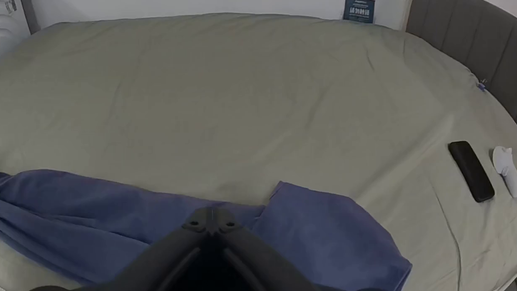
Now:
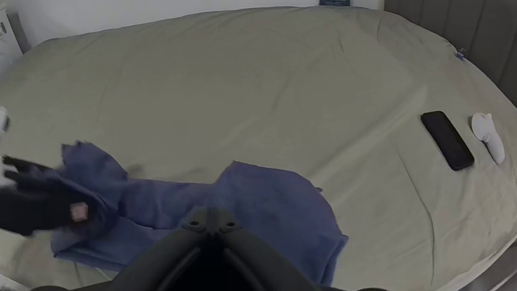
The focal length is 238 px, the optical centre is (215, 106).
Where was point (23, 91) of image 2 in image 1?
[27, 74]
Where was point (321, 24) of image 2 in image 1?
[348, 39]
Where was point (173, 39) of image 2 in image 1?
[196, 37]
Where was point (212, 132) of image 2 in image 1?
[245, 144]
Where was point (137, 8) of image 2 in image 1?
[156, 0]
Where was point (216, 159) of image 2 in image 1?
[251, 175]
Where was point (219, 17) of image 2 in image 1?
[243, 20]
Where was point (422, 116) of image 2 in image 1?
[449, 145]
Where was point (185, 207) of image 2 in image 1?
hidden
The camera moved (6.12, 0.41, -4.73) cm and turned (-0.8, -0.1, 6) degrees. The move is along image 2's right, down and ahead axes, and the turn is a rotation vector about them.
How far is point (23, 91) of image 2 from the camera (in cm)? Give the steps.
Match in image 1: (27, 74)
Lens distortion: too large to triangulate
Estimated depth ≈ 67.5 cm
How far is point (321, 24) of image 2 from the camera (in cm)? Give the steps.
Match in image 1: (348, 39)
Lens distortion: too large to triangulate
Estimated depth ≈ 81.4 cm
